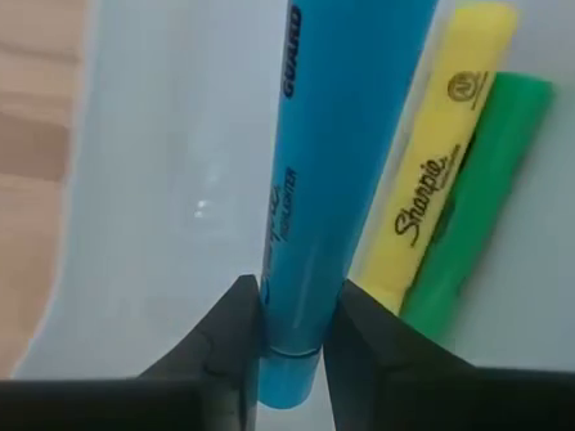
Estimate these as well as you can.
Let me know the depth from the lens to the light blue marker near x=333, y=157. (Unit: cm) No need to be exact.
I'd say 6 centimeters.
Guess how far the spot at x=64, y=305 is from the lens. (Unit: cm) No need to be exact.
Roughly 17 centimeters from the viewpoint.
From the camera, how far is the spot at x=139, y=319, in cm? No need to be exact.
Approximately 17 centimeters.
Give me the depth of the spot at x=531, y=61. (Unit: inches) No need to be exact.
Roughly 6 inches from the viewpoint.
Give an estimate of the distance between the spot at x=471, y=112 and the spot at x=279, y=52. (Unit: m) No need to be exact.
Roughly 0.07 meters in a straight line.
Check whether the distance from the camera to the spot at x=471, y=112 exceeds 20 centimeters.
no
